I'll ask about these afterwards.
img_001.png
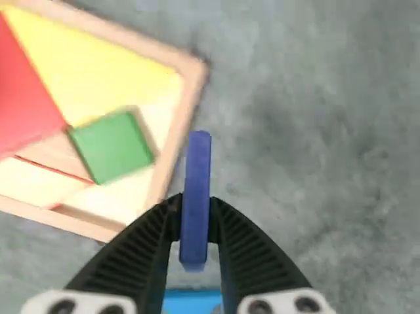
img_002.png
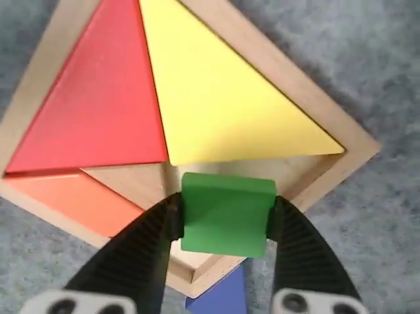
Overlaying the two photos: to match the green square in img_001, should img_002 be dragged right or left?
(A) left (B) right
(A)
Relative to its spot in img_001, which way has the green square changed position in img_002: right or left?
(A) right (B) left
(A)
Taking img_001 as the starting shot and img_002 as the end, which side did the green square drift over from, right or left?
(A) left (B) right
(A)
